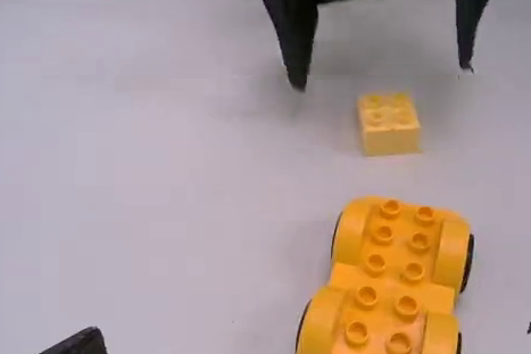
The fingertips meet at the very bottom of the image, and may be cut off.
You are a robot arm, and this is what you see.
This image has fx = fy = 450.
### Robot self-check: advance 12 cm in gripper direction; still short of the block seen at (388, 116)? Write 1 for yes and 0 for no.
1

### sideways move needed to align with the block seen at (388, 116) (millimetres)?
38 mm right

